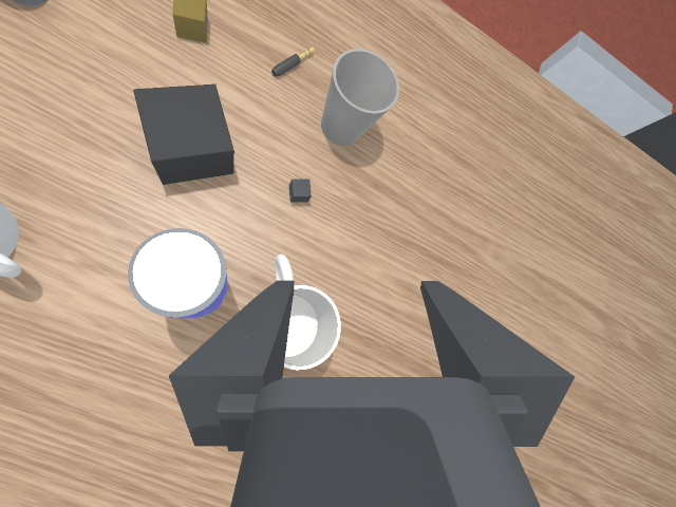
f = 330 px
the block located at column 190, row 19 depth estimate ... 377 millimetres
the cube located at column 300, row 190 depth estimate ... 389 millimetres
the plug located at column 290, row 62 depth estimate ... 428 millimetres
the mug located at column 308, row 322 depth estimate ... 381 millimetres
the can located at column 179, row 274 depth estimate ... 241 millimetres
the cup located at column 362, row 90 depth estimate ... 413 millimetres
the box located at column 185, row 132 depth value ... 325 millimetres
